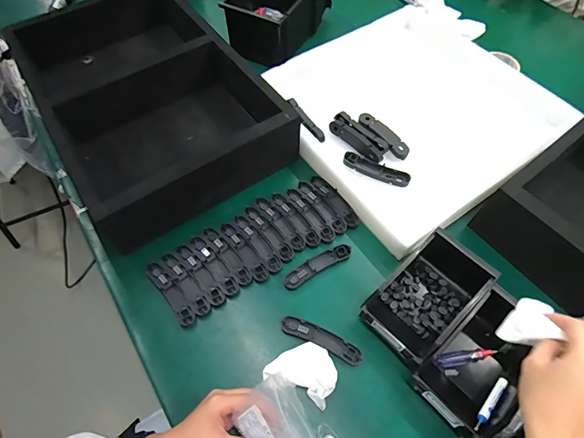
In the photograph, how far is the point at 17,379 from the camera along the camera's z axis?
139.9 cm

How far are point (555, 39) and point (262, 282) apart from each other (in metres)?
1.122

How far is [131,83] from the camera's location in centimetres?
68.6

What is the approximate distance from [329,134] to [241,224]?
24.4 cm

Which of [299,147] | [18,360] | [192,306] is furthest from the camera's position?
[18,360]

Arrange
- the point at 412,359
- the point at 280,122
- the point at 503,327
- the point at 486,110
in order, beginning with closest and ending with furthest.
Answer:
the point at 503,327, the point at 412,359, the point at 280,122, the point at 486,110

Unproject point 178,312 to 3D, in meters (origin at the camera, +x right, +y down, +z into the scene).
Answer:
(-0.173, 0.143, 0.545)

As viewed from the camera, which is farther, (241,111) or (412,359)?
(241,111)

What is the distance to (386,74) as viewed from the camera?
31.06 inches

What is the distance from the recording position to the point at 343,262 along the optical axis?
60.6 cm

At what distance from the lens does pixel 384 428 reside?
1.599ft

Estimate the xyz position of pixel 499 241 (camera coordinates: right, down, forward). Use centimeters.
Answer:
(34.7, 3.8, 62.2)

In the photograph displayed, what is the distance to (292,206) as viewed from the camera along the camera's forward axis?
2.131 ft

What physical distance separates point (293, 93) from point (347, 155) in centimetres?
18.2

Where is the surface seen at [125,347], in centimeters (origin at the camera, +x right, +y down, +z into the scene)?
(-75.0, 58.0, 160.0)

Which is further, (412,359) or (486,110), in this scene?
(486,110)

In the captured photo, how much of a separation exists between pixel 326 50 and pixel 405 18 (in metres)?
0.246

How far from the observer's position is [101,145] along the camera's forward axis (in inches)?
27.50

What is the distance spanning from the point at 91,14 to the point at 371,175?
727mm

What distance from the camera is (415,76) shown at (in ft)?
2.595

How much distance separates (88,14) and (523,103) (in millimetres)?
951

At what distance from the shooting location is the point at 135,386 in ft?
5.319

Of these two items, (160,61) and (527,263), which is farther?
(160,61)
